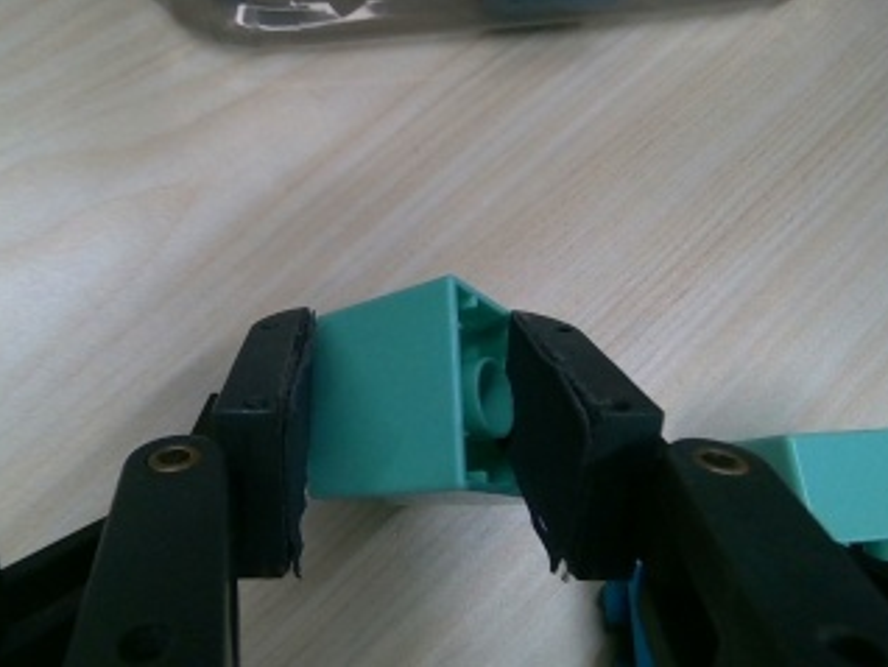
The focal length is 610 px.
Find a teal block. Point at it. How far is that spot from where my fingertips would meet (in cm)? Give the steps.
Where the fingertips would meet: pixel (411, 372), depth ≈ 11.4 cm
Teal block: pixel (411, 394), depth ≈ 8.9 cm
Forward = object depth − fingertip depth = 8.9 − 11.4 = -2.5 cm
Right of the fingertips ≈ -0.2 cm
Down from the fingertips ≈ 0.2 cm
Distance = √(forward² + right² + down²) = √((-2.5)² + (-0.2)² + 0.2²) = 2.5 cm
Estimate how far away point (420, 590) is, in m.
0.123
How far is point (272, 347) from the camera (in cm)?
9.2
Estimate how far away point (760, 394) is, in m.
0.144
